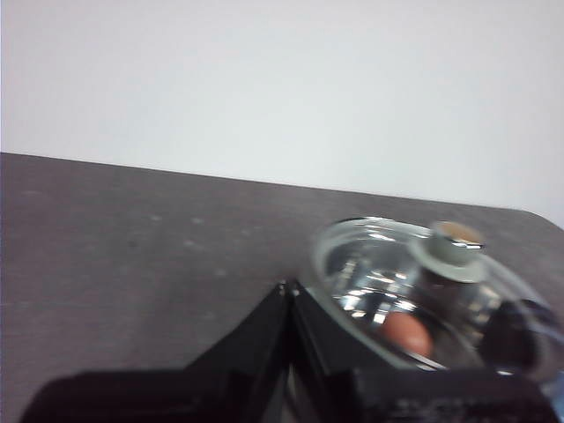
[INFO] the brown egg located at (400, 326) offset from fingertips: 0.111 m right, 0.174 m down, 0.217 m forward
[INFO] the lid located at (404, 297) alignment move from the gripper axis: 0.137 m right, 0.189 m down
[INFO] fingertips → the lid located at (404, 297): 0.376 m
